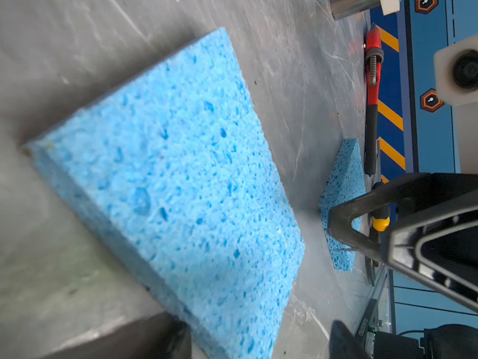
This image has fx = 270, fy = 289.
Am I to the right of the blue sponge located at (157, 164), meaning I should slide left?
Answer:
yes
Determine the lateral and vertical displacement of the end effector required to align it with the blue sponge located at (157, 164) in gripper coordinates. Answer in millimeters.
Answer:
left 29 millimeters, up 60 millimeters
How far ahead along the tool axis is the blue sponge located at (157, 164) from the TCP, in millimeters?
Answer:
6 millimeters
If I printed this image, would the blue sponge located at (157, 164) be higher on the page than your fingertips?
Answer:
yes
